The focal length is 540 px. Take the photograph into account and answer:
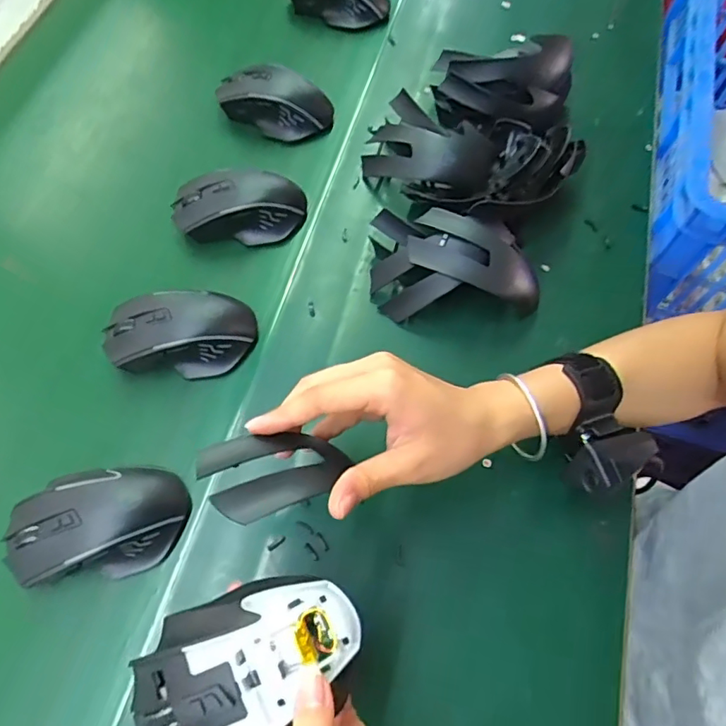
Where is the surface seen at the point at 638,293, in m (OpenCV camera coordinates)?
(0.234, -0.059, 0.466)

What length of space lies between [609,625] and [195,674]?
277mm

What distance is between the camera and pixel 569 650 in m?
0.367

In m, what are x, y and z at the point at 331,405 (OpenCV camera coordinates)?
(-0.017, 0.023, 0.294)

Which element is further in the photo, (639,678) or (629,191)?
(629,191)

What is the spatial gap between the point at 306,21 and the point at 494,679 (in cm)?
69.0

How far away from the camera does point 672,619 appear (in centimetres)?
38.6

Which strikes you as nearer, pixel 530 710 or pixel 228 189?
pixel 530 710

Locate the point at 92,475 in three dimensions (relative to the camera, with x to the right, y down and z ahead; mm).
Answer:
(-188, 78, 372)

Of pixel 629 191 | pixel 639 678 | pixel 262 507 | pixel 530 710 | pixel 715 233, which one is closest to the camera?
pixel 262 507

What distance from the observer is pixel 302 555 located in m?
0.369

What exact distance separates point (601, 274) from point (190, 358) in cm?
35.7

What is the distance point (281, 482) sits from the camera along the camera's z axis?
0.921ft

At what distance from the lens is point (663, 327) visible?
1.328 ft

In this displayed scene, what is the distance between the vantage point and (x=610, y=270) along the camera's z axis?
48.1 cm

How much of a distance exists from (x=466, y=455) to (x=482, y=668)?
158 millimetres

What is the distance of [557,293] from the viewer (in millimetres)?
472

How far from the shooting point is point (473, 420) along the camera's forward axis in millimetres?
318

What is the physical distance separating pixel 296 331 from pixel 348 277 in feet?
0.213

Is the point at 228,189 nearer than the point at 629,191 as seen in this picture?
Yes

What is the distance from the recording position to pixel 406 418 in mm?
298

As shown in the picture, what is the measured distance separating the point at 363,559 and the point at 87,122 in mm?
521

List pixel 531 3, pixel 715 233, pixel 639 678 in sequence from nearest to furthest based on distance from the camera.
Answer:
pixel 639 678
pixel 715 233
pixel 531 3
